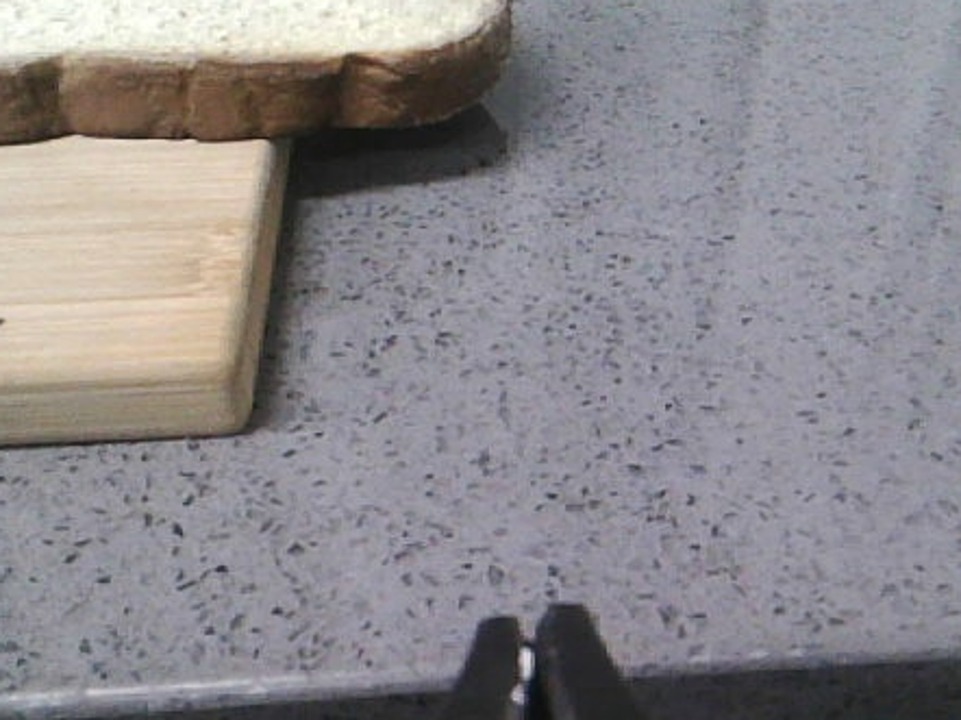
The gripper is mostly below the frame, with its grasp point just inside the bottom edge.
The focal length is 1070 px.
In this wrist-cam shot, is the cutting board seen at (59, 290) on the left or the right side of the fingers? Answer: Left
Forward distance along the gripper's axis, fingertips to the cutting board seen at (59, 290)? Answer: Around 3.5 inches
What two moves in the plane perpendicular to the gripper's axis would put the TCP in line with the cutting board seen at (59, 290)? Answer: 3.4 inches left and 0.9 inches up
